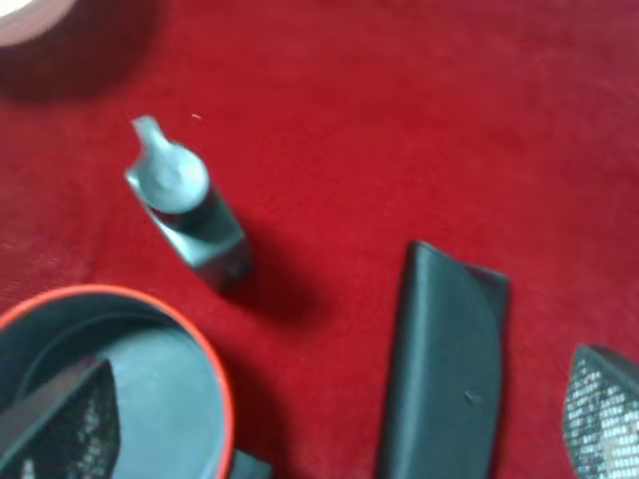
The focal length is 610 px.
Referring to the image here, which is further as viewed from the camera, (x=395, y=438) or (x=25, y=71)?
(x=25, y=71)

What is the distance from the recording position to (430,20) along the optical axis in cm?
45.6

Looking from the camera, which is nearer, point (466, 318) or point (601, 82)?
point (466, 318)

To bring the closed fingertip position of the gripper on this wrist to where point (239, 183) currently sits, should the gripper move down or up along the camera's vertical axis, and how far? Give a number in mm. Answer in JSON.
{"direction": "up", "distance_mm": 70}

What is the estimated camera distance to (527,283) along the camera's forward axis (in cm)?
41.5

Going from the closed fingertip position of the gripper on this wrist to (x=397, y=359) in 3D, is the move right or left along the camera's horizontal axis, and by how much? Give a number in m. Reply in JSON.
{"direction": "right", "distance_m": 0.044}

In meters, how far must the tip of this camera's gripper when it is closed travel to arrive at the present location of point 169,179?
0.18

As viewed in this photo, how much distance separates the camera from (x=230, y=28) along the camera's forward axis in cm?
44.4

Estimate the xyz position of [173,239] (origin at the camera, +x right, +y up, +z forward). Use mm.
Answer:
(-74, 1, 303)

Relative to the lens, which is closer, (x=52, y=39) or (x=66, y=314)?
(x=66, y=314)

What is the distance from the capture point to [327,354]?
39.5cm

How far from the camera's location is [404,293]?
37.9cm

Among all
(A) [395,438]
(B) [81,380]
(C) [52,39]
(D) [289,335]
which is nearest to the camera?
(B) [81,380]

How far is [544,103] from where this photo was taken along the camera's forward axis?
0.45 meters

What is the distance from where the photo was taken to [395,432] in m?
0.36

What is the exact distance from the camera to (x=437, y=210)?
423mm

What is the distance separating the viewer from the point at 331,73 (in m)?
0.44

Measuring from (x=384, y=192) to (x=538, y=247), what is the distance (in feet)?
0.37

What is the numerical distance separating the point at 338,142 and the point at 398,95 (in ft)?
0.19

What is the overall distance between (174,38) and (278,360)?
0.24 m

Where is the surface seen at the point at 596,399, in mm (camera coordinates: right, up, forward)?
(49, -28, 109)

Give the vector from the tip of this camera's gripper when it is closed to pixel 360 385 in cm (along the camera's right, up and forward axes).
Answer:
(2.3, -6.3, 27.2)

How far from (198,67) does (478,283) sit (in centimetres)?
24.6

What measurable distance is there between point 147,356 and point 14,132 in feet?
0.58

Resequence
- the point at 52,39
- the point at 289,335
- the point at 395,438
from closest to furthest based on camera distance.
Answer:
the point at 395,438 → the point at 289,335 → the point at 52,39

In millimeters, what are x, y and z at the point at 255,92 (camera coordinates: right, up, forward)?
(-47, 106, 434)

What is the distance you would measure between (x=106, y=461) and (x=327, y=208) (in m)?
0.31
